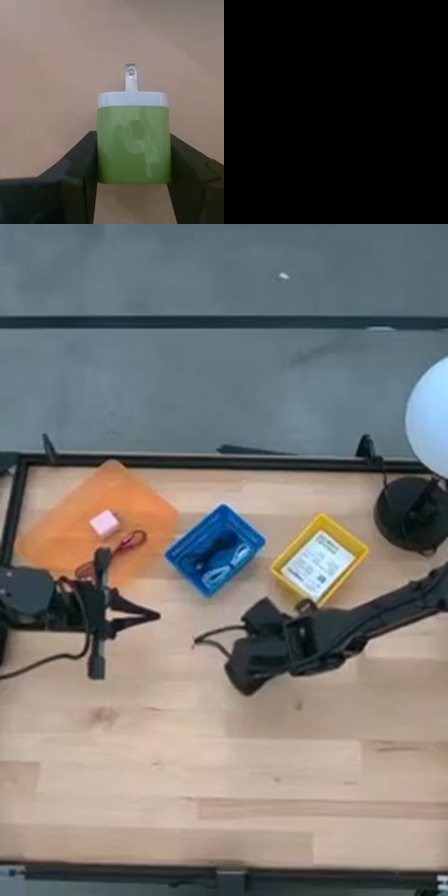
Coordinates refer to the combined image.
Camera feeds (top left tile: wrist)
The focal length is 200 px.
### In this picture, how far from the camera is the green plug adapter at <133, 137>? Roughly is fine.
~8 centimetres

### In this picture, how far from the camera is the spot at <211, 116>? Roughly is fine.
~12 centimetres

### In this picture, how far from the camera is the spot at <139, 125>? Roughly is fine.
~8 centimetres

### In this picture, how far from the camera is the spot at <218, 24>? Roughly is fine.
~13 centimetres

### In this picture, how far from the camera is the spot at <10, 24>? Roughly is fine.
~13 centimetres

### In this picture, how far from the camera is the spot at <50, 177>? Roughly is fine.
~6 centimetres

